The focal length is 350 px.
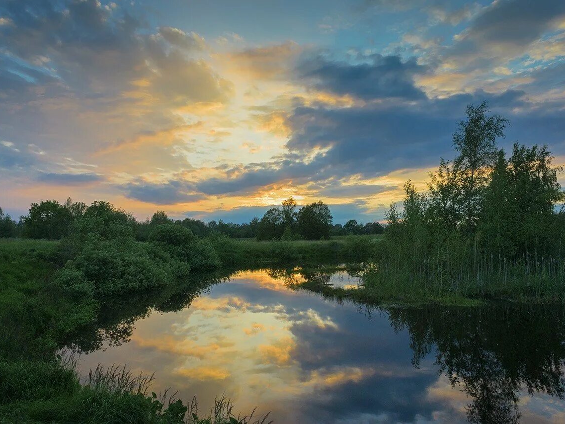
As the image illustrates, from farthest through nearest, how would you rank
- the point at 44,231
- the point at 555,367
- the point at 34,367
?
the point at 44,231 > the point at 555,367 > the point at 34,367

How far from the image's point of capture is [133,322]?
16434 mm

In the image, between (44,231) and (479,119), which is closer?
(479,119)

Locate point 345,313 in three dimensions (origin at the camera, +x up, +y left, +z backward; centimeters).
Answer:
(-509, -315, -1763)

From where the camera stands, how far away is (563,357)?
440 inches

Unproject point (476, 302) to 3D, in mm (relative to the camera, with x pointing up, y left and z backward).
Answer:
(-4498, -9549, -17540)

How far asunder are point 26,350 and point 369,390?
971cm

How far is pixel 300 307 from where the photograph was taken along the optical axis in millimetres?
19270

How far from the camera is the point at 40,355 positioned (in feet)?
33.2

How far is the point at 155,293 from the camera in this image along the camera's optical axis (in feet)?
79.7

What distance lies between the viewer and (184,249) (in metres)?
37.4

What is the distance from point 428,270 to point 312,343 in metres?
10.8

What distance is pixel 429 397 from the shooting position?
29.2 ft

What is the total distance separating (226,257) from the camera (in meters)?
46.4

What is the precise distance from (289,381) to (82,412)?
5.48 meters

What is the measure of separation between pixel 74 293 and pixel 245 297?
982 centimetres

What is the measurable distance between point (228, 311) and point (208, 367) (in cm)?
796

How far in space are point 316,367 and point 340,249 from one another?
47.9 meters

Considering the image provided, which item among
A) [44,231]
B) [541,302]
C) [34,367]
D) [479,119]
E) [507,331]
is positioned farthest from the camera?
[44,231]

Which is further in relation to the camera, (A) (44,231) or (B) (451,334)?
(A) (44,231)

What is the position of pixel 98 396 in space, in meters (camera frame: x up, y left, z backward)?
(-3.39, 3.39, -6.33)

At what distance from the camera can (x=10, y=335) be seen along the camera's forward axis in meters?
10.2

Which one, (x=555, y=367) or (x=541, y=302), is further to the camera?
(x=541, y=302)
